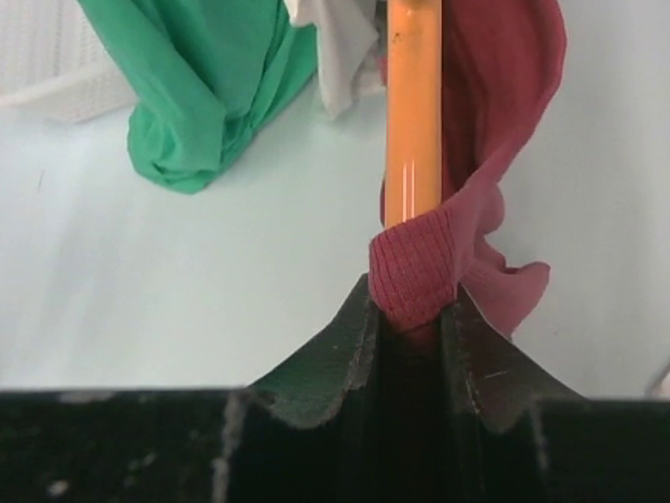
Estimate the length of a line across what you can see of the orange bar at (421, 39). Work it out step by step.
Actual size ≈ 1.1 cm
Endpoints: (388, 39), (440, 39)
Size in the image = 440 - 388 = 52 px
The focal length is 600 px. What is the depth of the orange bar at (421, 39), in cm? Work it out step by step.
Distance from the camera = focal length · actual size / size in the image = 600 · 1.1 / 52 = 12.7 cm
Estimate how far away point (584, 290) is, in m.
0.511
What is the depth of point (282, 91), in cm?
61.2
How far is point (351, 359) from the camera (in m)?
0.096
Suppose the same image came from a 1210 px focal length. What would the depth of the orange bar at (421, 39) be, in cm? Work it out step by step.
Distance from the camera = focal length · actual size / size in the image = 1210 · 1.1 / 52 = 25.6 cm
